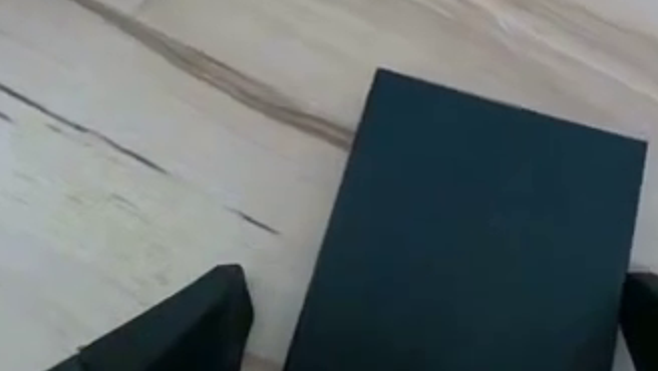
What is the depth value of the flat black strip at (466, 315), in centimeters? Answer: approx. 9.3 cm
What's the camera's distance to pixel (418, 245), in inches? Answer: approx. 3.8 in
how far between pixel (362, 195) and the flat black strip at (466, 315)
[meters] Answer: approx. 0.024 m
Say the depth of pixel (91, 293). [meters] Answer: approx. 0.107 m
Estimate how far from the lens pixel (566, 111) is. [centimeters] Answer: approx. 11.0 cm
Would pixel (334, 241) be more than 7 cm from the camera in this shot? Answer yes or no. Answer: yes
